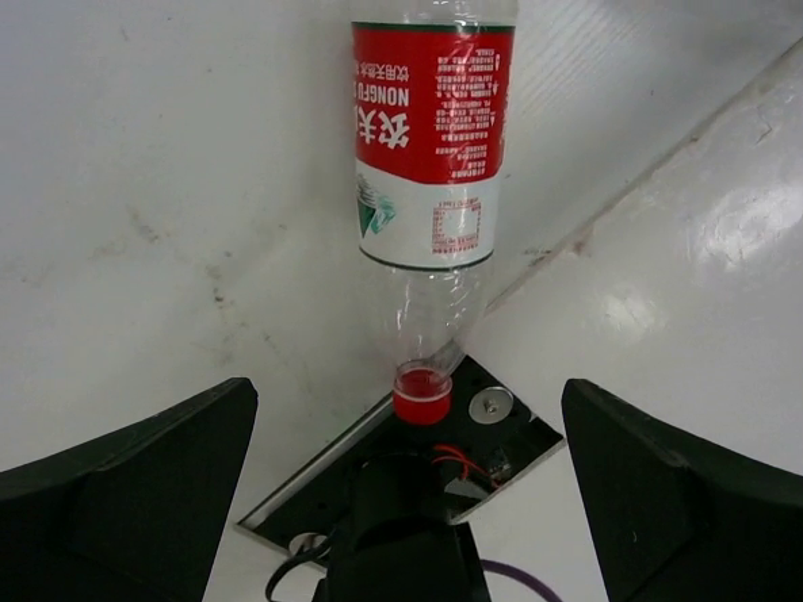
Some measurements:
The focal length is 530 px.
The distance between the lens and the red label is eighteen centimetres.
